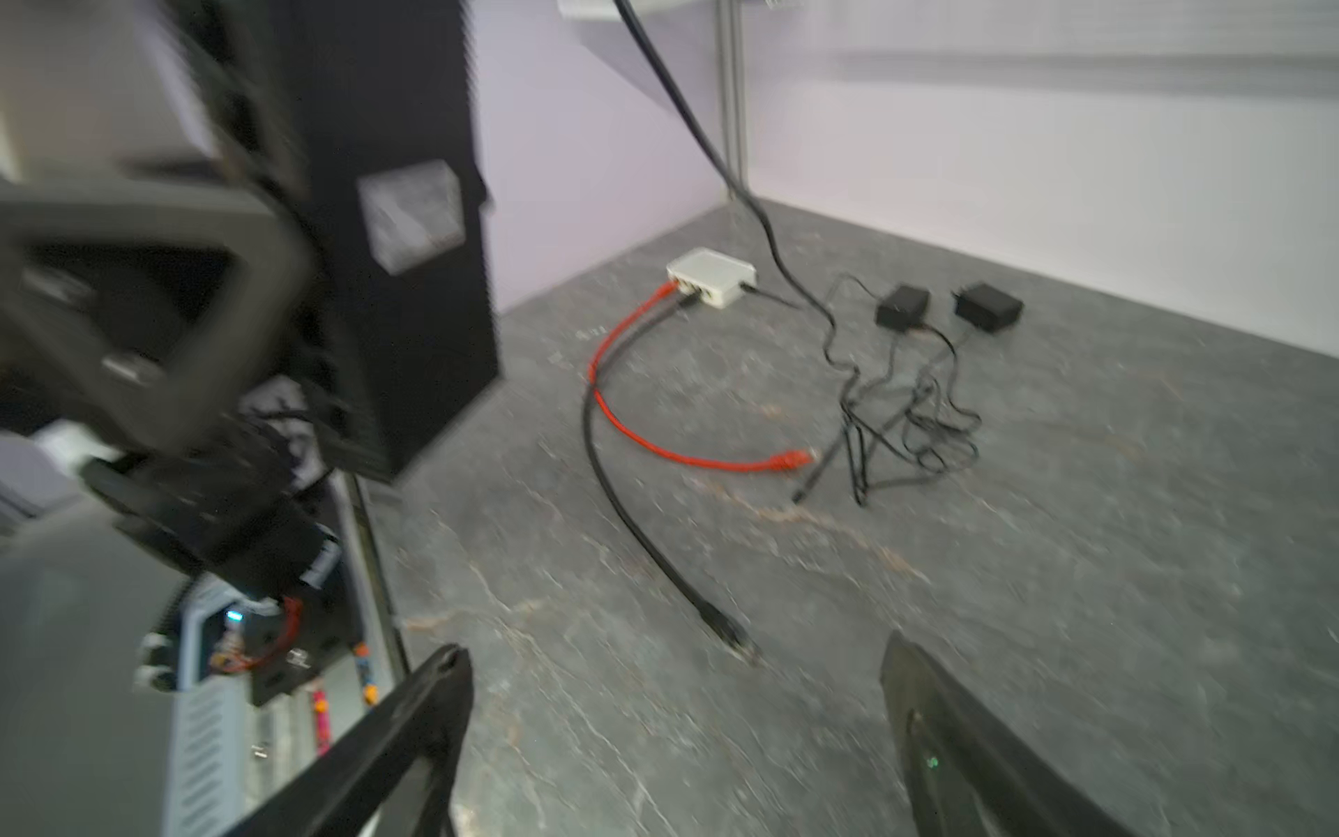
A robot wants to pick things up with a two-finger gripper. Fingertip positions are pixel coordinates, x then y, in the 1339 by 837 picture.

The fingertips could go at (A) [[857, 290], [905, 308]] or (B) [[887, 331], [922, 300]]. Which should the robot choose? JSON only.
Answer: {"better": "B", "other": "finger_hits_object"}

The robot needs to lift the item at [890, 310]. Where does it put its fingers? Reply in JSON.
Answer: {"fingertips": [[867, 311], [937, 318]]}

